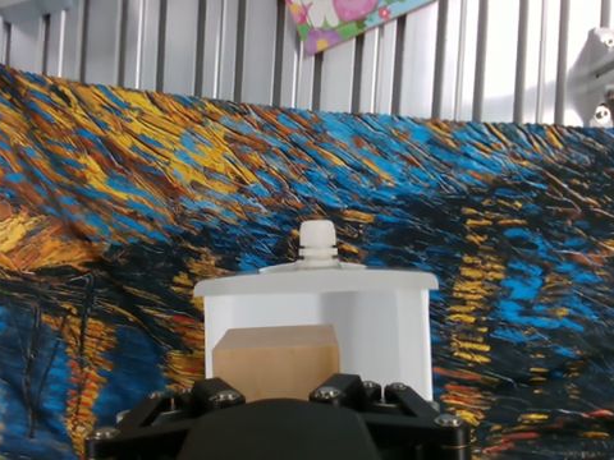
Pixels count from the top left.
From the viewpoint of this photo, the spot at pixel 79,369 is 0.582 meters away.
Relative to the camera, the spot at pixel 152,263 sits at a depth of 0.582 meters.
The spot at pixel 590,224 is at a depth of 0.590 meters.
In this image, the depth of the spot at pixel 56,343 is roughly 0.582 meters.
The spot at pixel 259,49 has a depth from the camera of 0.592 meters.
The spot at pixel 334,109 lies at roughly 0.592 meters from the camera.
